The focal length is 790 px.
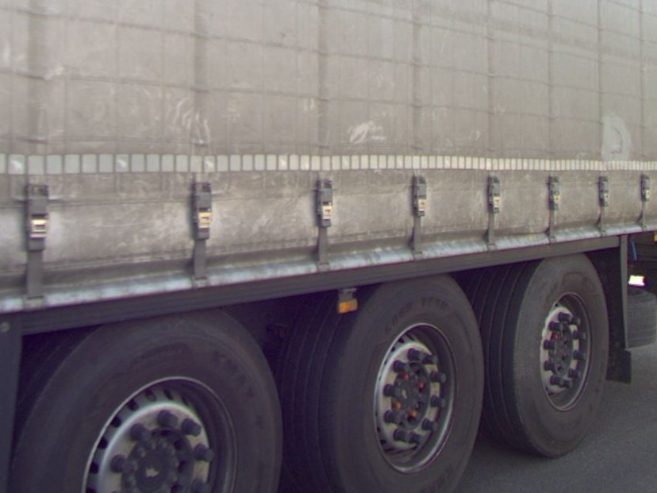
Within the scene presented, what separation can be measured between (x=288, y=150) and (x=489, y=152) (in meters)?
1.23

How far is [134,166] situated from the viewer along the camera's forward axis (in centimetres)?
219

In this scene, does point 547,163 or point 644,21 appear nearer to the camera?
point 547,163

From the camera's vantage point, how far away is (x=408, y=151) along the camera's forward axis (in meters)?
3.07

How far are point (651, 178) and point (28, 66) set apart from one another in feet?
12.7

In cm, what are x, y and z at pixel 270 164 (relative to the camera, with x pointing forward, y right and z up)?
(252, -19, 25)

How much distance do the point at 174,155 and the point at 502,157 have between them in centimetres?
178

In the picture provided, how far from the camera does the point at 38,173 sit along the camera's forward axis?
1992 millimetres

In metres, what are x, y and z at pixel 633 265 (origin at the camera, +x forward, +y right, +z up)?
(6.08, 2.14, -0.11)

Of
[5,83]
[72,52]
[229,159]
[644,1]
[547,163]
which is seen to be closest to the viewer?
[5,83]

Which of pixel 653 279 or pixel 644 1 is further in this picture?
pixel 653 279

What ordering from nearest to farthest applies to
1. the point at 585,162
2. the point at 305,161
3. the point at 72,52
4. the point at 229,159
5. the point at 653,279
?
the point at 72,52, the point at 229,159, the point at 305,161, the point at 585,162, the point at 653,279

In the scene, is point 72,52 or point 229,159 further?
point 229,159

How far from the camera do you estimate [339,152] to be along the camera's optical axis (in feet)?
8.90

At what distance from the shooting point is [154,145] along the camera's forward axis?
6.96 ft

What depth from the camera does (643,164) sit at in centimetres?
465

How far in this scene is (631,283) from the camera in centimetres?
589

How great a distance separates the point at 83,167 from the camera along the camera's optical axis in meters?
2.09

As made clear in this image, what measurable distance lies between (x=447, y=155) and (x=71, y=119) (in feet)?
5.49

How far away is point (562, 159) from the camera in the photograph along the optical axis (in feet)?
13.4

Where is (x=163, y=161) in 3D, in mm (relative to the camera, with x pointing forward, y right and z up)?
(2231, -481, 235)

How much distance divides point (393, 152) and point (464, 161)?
0.48 metres

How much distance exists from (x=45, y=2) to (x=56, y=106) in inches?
10.6
